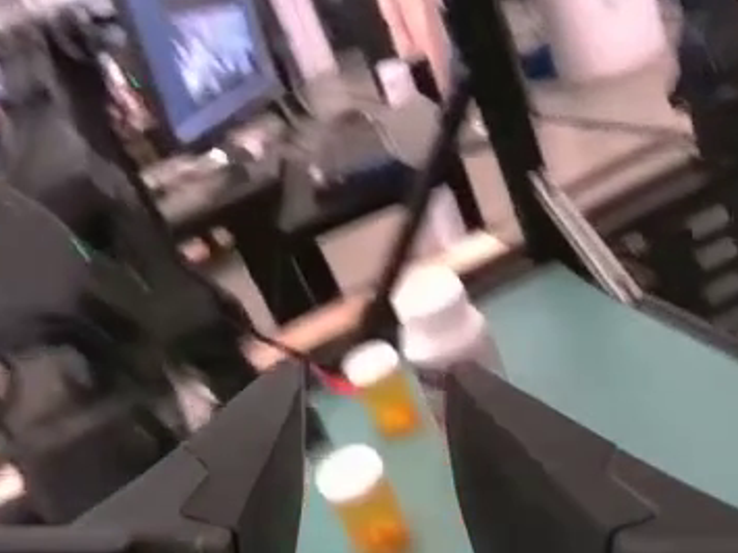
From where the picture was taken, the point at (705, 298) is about 77.4 cm away.
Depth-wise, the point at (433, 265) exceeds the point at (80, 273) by 50.9 cm.
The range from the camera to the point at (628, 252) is 73.7 cm.
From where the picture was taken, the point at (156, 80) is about 89.0 cm away.
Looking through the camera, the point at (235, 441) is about 7.4 cm away.
